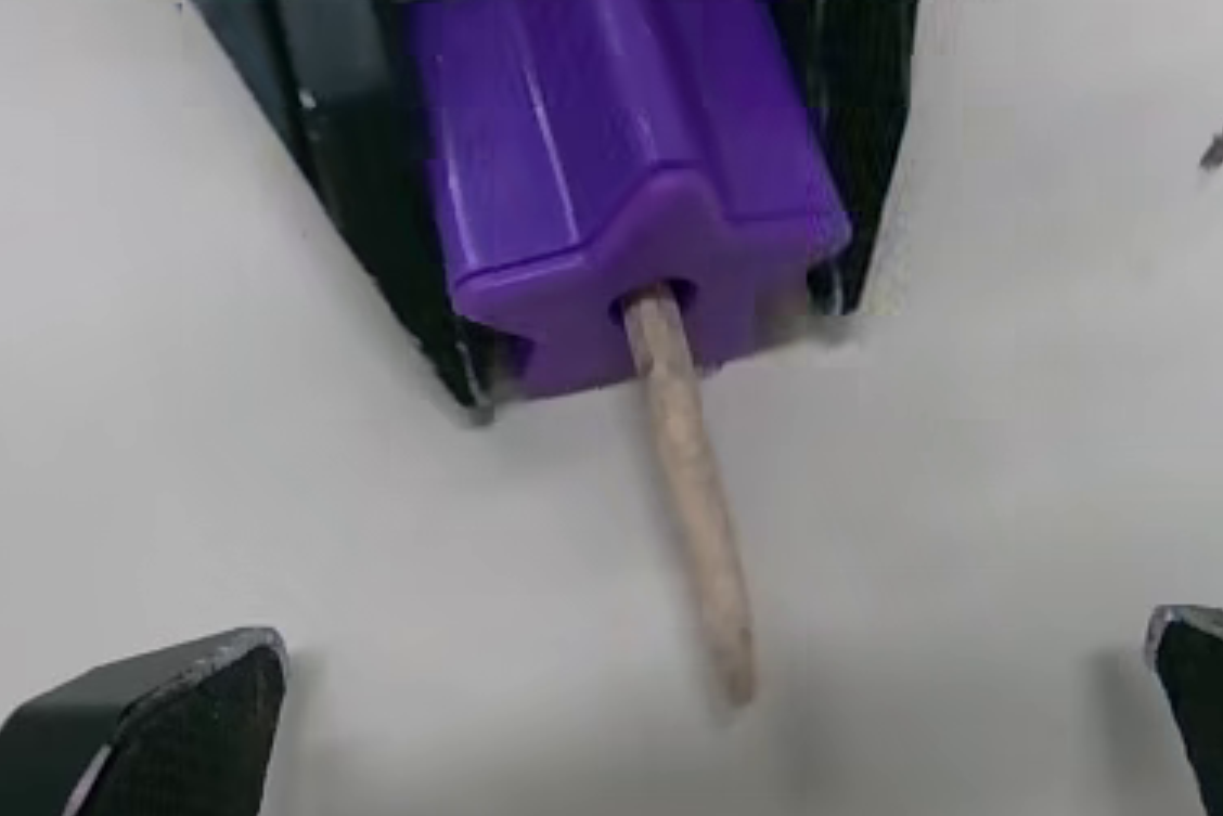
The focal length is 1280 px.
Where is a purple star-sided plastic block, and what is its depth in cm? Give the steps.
Pixel: (609, 144)
Edges: (434, 203), (788, 72)
Size in pixels = sqrt((788 - 434)^2 + (203 - 72)^2) = 377 px
True size: about 3.1 cm
Distance from the camera = focal length * true size / size in pixels = 1280 * 3.1 / 377 = 10.5 cm
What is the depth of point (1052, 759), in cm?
11.0
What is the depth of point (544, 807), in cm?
11.0
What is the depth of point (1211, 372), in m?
0.122
